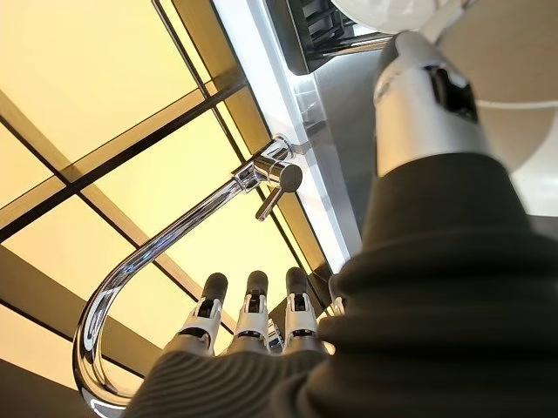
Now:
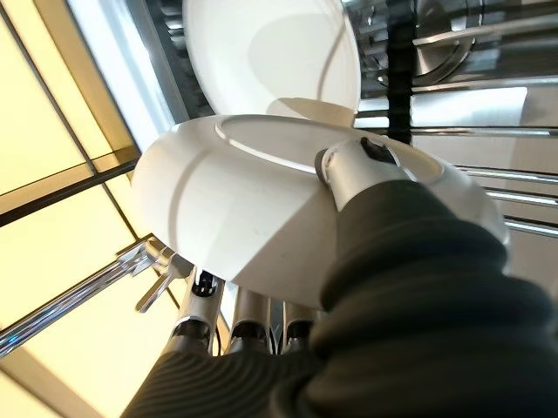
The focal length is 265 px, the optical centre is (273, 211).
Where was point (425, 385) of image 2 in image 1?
on the gripper
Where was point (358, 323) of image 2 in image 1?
on the gripper
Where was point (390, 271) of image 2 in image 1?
on the gripper
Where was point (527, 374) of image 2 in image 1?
on the gripper
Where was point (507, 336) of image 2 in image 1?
on the gripper
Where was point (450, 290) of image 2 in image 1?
on the gripper
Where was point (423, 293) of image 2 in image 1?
on the gripper
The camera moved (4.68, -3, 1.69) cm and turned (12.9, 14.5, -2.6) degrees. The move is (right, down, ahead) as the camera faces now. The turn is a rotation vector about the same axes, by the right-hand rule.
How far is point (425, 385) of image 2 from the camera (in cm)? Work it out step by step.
In image 1: it moves with the camera, so can't triangulate
Estimated depth ≈ 3.8 cm
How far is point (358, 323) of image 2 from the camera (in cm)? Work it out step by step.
In image 1: it moves with the camera, so can't triangulate
Estimated depth ≈ 4.7 cm
